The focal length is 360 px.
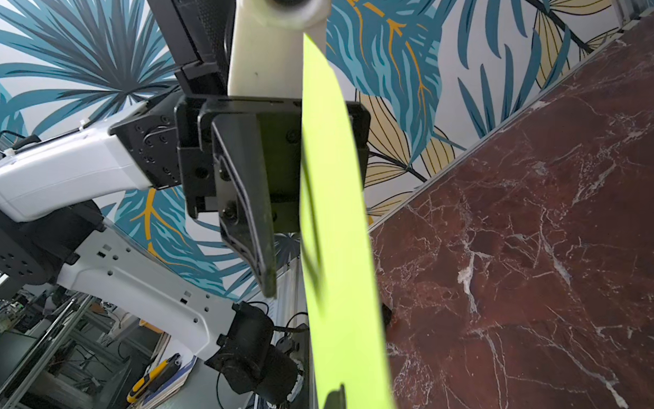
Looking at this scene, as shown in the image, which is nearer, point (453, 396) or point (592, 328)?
point (592, 328)

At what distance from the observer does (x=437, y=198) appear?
0.609 metres

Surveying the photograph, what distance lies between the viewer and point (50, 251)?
389mm

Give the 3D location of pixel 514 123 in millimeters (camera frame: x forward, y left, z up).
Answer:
(594, -323, 129)

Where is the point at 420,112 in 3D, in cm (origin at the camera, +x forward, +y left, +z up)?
(68.3, -18.3, 16.6)

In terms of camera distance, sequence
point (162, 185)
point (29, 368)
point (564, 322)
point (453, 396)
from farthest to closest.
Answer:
point (29, 368) → point (453, 396) → point (564, 322) → point (162, 185)

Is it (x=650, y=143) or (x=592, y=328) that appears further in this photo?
(x=650, y=143)

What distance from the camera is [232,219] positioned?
7.02 inches

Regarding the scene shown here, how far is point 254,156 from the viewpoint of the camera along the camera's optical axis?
156 millimetres

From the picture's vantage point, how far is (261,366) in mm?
475

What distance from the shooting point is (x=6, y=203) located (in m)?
0.352

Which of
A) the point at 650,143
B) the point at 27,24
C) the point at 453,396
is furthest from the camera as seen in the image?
the point at 27,24

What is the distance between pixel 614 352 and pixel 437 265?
0.233 metres

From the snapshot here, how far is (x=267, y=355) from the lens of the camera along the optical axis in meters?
0.491

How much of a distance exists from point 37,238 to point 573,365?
53.5 centimetres

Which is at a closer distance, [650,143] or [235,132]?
[235,132]

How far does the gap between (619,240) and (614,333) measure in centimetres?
9.8

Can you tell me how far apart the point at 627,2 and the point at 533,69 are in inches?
6.54

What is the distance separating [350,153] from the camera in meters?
0.075

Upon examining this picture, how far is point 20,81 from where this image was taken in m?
0.638

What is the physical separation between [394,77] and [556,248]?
393 mm

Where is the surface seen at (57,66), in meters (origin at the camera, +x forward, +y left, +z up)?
(0.628, 0.455, 0.219)

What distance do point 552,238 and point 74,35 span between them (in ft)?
2.524
